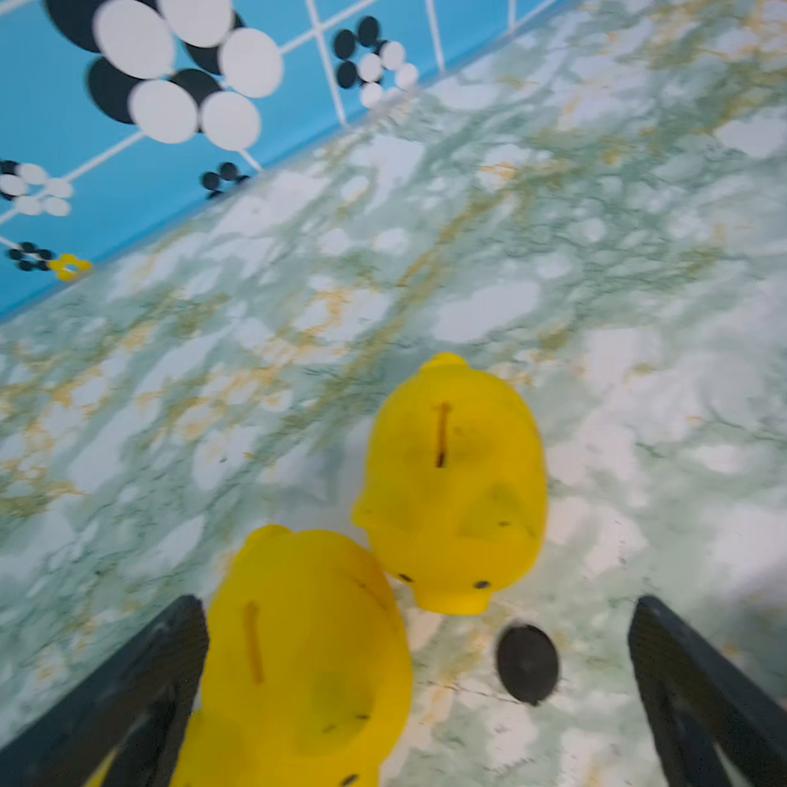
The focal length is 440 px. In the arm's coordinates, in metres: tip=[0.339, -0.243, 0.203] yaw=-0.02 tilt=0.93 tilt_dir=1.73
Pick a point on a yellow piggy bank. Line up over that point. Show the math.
Yellow piggy bank: at (450, 512)
Where the gripper would land: (467, 607)
Offset right in the image ~ -0.002 m
Offset up in the image ~ 0.036 m
Image right, in the arm's axes = (cos(yaw), sin(yaw)) = (cos(-0.02), sin(-0.02)) = (1.000, -0.020)
Image up, in the arm's axes = (-sin(yaw), cos(yaw)) = (0.020, 1.000)
Move = offset right * image right + offset up * image up = -0.002 * (1.000, -0.020) + 0.036 * (0.020, 1.000) = (-0.001, 0.036) m
Target = tip + move = (0.339, -0.243) + (-0.001, 0.036) = (0.338, -0.207) m
Distance to move = sqrt((-0.001)**2 + 0.036**2) = 0.036 m
Lined up already (within 0.02 m)? 0.036 >= 0.02, so no
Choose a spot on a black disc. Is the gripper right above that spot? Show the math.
Black disc: at (528, 670)
Where the gripper would land: (467, 607)
Offset right in the image ~ 0.025 m
Offset up in the image ~ -0.031 m
Image right, in the arm's axes = (cos(yaw), sin(yaw)) = (cos(-0.02), sin(-0.02)) = (1.000, -0.020)
Image up, in the arm's axes = (-sin(yaw), cos(yaw)) = (0.020, 1.000)
Move = offset right * image right + offset up * image up = 0.025 * (1.000, -0.020) + (-0.031) * (0.020, 1.000) = (0.024, -0.032) m
Target = tip + move = (0.339, -0.243) + (0.024, -0.032) = (0.363, -0.275) m
Distance to move = sqrt(0.024**2 + (-0.032)**2) = 0.040 m
Lined up (within 0.02 m)? 0.040 >= 0.02, so no
